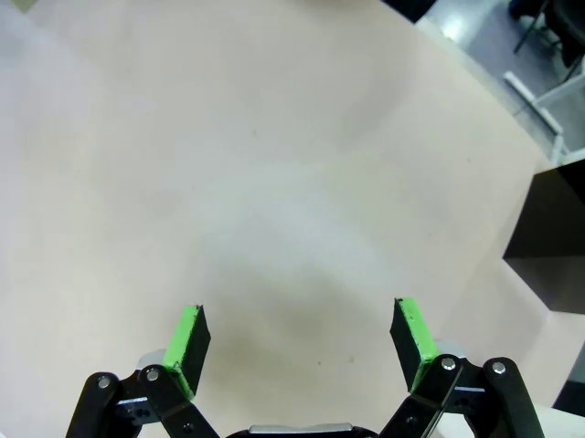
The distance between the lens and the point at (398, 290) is 10 inches.
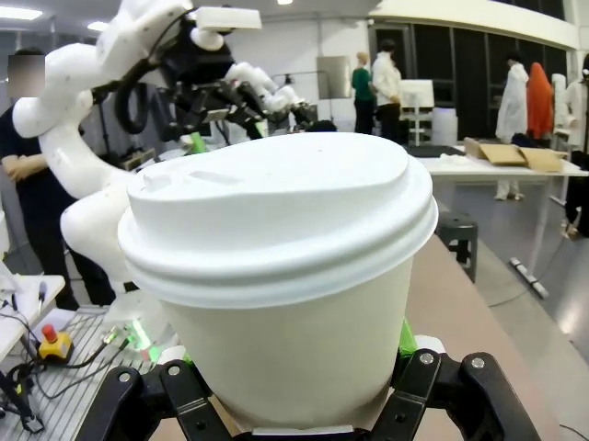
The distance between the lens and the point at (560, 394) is 43 inches.
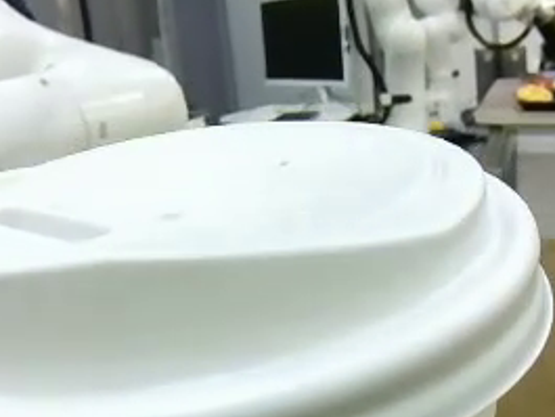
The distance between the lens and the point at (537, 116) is 71 inches.
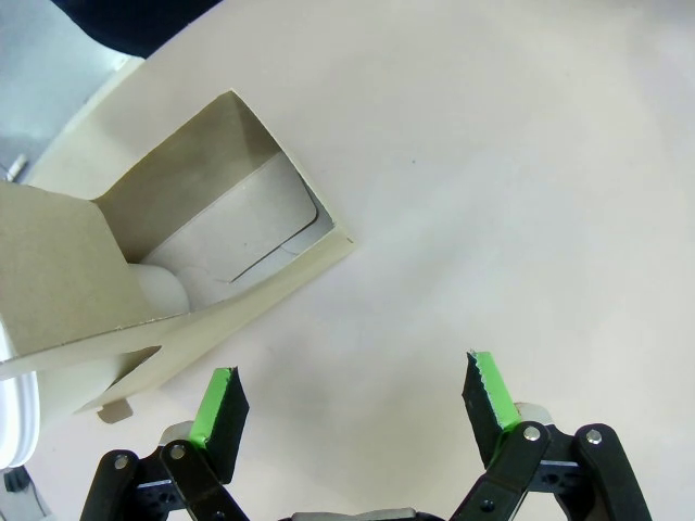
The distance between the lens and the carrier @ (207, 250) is 10 inches.
